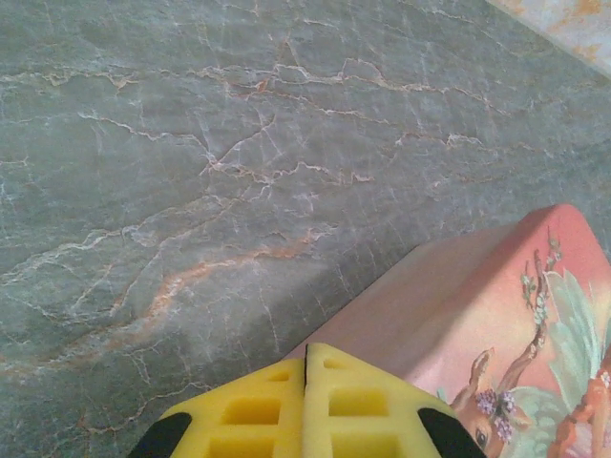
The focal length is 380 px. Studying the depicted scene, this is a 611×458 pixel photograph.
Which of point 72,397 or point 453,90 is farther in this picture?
point 453,90

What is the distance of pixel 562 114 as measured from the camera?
35.5cm

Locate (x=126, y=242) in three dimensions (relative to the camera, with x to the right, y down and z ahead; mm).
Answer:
(-71, 5, 152)

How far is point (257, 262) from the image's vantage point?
0.581ft

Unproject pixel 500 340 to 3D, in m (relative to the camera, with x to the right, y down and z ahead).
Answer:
(0.063, 0.035, 0.117)

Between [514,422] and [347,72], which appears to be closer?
[514,422]

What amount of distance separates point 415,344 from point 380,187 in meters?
0.128

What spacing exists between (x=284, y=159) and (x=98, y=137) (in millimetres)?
86

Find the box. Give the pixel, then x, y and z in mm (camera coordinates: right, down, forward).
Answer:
[496, 305], at (63, 25, 121)

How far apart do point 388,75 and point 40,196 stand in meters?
0.210

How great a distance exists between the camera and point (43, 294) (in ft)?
0.444

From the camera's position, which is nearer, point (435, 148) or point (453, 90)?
point (435, 148)

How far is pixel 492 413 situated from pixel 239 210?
127 mm

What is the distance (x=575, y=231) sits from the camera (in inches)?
6.12

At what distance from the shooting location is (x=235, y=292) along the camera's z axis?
16.9 cm

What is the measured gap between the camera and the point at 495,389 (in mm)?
112

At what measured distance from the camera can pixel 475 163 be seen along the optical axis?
0.898 ft

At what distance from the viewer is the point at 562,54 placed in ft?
1.252
